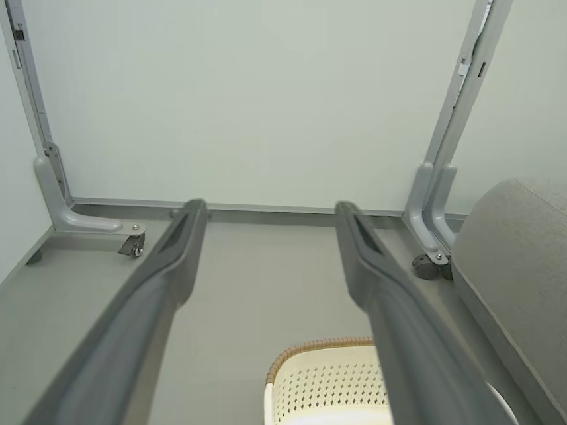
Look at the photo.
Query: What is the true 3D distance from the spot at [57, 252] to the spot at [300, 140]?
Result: About 67.2 centimetres.
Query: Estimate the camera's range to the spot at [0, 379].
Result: About 52.4 centimetres.
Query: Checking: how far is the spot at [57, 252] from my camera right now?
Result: About 77.9 centimetres.
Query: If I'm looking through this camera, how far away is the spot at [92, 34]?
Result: About 62.9 centimetres.
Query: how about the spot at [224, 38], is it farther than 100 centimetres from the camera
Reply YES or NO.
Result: NO.
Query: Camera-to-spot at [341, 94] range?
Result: About 76.0 centimetres.
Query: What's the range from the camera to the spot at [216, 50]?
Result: About 67.7 centimetres.
